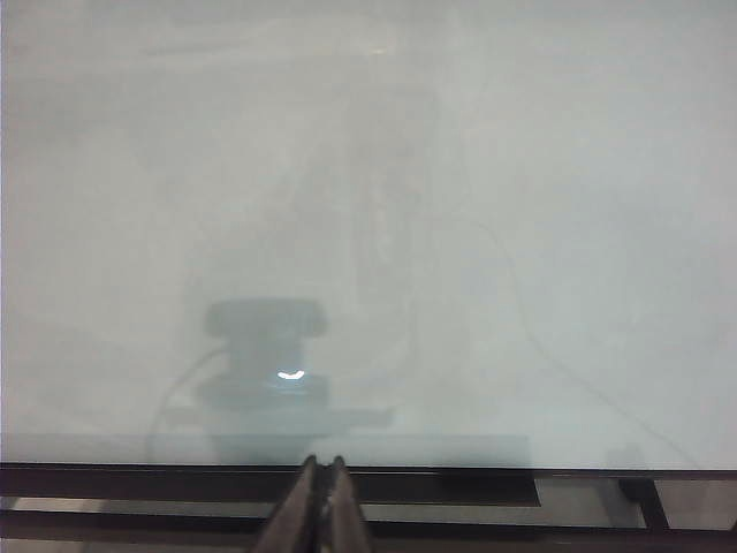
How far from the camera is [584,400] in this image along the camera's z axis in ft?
1.415

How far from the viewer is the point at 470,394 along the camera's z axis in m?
0.431

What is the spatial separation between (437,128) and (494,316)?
5.67 inches

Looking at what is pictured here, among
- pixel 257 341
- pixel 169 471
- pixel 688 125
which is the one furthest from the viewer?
pixel 169 471

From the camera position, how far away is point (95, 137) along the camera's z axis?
30.5cm

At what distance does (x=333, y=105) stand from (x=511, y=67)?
0.102 metres

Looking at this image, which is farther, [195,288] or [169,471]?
[169,471]

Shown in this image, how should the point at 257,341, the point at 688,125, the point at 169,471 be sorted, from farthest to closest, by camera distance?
the point at 169,471, the point at 257,341, the point at 688,125

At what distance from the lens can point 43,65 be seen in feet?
0.975

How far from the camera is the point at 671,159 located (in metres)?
0.305

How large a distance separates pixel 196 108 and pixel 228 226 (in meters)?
0.071

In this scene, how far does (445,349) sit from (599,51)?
0.726 feet

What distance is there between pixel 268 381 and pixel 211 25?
0.863 ft

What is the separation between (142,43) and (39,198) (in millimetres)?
115

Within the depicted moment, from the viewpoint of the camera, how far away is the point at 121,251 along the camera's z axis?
0.345m

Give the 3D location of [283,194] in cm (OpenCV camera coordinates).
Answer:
(-5.5, -4.9, 31.5)

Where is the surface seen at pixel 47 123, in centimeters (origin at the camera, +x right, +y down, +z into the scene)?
(-18.8, -8.7, 30.3)

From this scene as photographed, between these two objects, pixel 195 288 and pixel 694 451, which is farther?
pixel 694 451

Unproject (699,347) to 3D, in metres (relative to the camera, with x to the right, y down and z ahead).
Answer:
(0.239, 0.053, 0.388)

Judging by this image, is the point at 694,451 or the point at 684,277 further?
the point at 694,451

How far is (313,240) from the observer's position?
1.094ft

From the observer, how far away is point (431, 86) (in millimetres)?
298

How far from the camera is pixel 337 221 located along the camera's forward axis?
325mm
